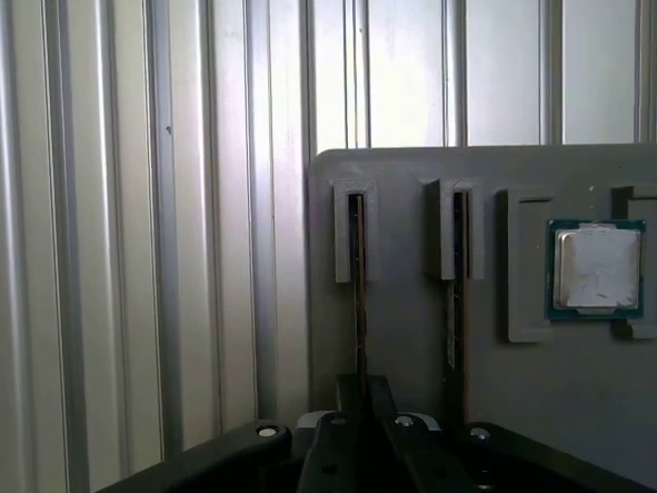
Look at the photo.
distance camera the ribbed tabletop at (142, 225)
roughly 17.7 centimeters

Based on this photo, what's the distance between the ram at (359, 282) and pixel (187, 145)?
roughly 8.8 centimeters

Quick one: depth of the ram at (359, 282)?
roughly 15.7 centimeters

